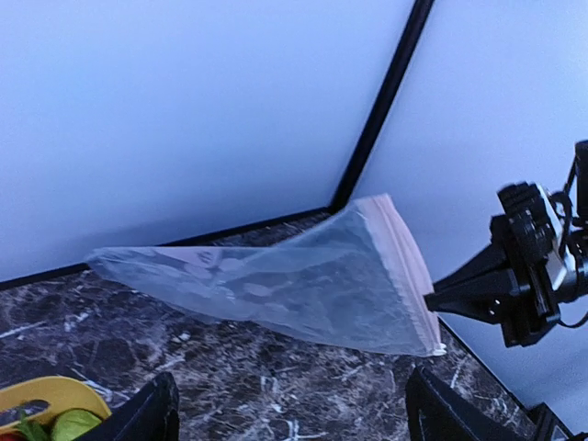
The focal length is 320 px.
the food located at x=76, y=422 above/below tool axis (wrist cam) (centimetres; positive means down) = 19.2
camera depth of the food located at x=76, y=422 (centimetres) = 22.6
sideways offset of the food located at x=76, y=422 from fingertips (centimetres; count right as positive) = -21.6
